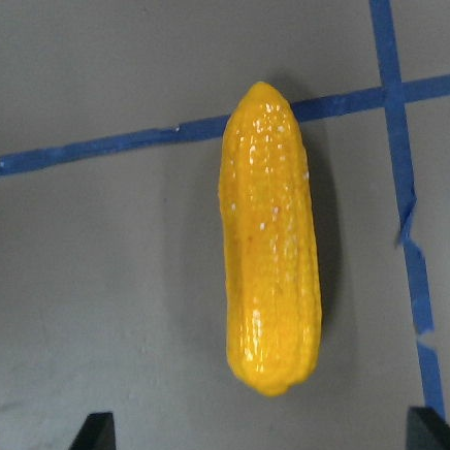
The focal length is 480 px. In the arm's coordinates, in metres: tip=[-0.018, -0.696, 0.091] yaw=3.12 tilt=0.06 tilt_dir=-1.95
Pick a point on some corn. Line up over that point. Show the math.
Corn: pixel (271, 265)
Where the gripper would land: (248, 379)
Error right in the picture ≈ 0.010 m
Error up in the picture ≈ 0.049 m
Picture right, in the arm's axes = (cos(yaw), sin(yaw)) = (cos(3.12), sin(3.12)) = (-1.000, 0.022)
Picture up, in the arm's axes = (-sin(yaw), cos(yaw)) = (-0.022, -1.000)
Move = error right × picture right + error up × picture up = 0.010 × (-1.000, 0.022) + 0.049 × (-0.022, -1.000) = (-0.011, -0.049) m
Goal = tip + move = (-0.018, -0.696) + (-0.011, -0.049) = (-0.029, -0.745) m
Length of the move = √((-0.011)² + (-0.049)²) = 0.050 m
Lined up already (within 0.02 m)? 0.050 ≥ 0.02, so no
